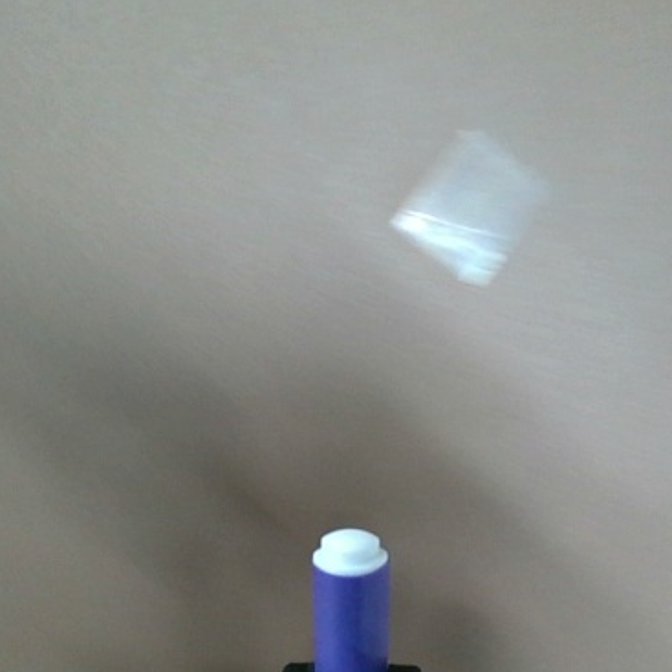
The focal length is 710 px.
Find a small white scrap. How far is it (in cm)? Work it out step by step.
Pixel: (467, 215)
Edge pixels: (435, 257), (513, 158)
Size in the image = sqrt((513 - 435)**2 + (257 - 158)**2) = 126 px
Physical size ~ 3.0 cm
Distance = focal length * physical size / size in the image = 710 * 3.0 / 126 = 16.9 cm
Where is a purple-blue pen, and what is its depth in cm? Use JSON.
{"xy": [348, 561], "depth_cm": 14.1}
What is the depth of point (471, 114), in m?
0.17
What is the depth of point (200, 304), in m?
0.18
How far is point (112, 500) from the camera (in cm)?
18.4
